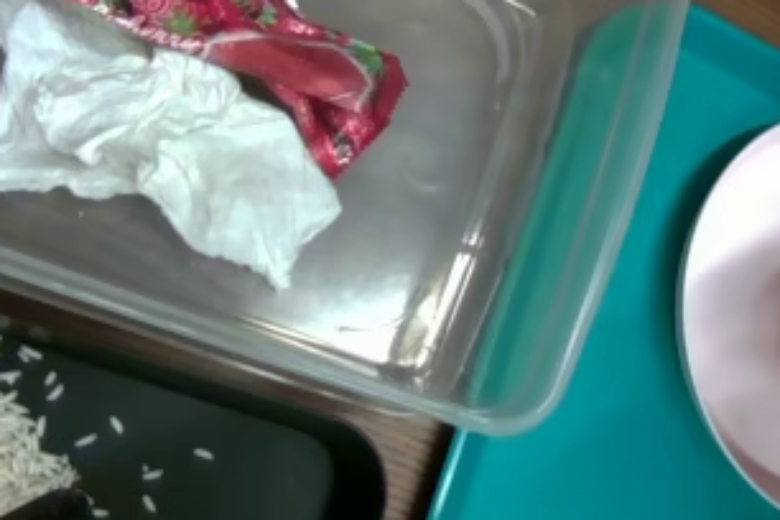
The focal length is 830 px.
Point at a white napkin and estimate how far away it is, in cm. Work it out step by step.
Pixel: (126, 118)
Opposite edges: (28, 190), (133, 36)
Span in pixels = √((133 - 28)² + (190 - 36)²) = 186 px
Actual span ≈ 5.8 cm
Distance from the camera = focal length · actual span / span in pixels = 830 · 5.8 / 186 = 25.9 cm
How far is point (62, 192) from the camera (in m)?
0.280
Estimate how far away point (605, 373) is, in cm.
34.6
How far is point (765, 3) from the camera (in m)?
0.402
